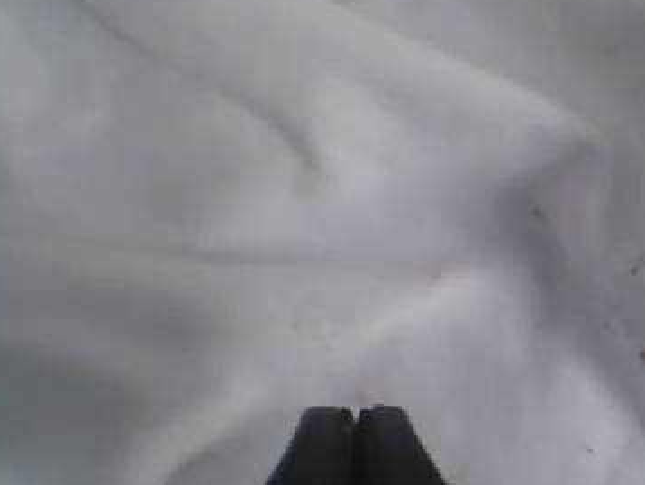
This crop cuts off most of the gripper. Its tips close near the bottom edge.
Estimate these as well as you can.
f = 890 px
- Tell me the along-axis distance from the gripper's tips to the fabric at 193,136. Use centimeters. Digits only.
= 8.6
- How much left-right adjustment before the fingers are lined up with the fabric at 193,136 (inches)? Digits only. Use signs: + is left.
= +1.3
